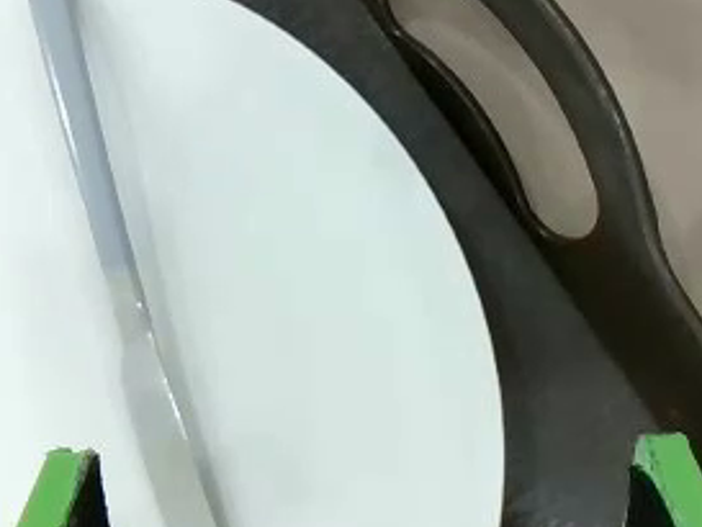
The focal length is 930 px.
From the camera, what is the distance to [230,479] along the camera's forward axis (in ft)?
0.751

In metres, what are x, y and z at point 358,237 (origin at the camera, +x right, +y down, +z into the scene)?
(0.002, -0.006, 0.222)

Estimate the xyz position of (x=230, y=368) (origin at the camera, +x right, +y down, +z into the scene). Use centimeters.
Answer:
(-3.0, 2.6, 22.8)

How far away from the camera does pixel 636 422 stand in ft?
0.752

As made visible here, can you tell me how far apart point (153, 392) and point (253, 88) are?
0.080 metres

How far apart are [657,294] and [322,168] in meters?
0.085

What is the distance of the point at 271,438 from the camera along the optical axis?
0.227 metres

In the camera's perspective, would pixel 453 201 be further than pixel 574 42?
Yes

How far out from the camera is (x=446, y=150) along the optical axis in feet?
0.784

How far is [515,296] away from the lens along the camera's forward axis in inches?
9.26

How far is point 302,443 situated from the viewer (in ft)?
0.740

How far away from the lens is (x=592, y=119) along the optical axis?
0.668 ft

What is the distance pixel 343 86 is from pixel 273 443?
89 millimetres

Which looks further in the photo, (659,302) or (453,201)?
(453,201)

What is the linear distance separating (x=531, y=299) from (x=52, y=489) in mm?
141

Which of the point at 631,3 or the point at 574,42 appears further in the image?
the point at 631,3

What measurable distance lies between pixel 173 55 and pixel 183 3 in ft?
0.045

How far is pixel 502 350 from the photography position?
0.235 meters

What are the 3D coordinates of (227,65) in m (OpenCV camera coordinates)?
(-0.031, -0.049, 0.227)

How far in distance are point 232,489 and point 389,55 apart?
0.391 ft

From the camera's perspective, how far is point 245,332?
227mm
